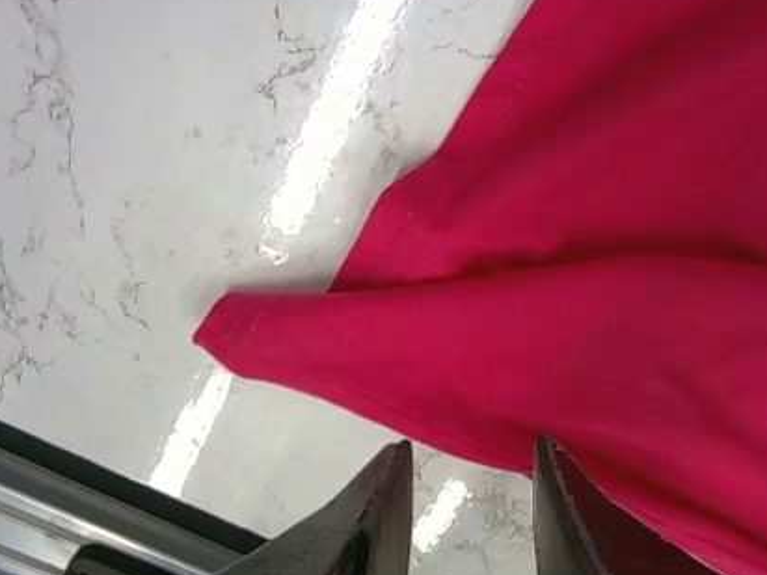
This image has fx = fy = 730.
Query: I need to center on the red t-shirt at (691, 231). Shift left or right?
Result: right
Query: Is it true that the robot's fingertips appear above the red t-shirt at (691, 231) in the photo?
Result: no
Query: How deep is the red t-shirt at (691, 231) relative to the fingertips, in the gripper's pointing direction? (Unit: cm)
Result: about 12.1 centimetres
